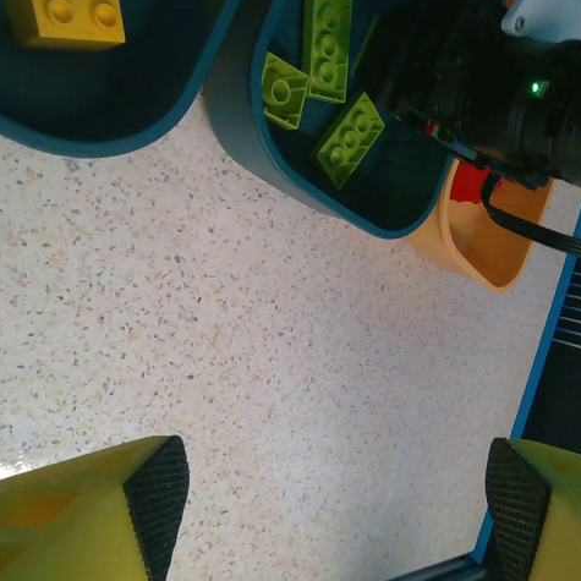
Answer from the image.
- lateral gap to the yellow brick at (66, 18) (cm): left by 10.2
- the yellow brick at (66, 18) depth estimate (cm): 17.6
- TCP vertical move in camera frame for the yellow brick at (66, 18): up
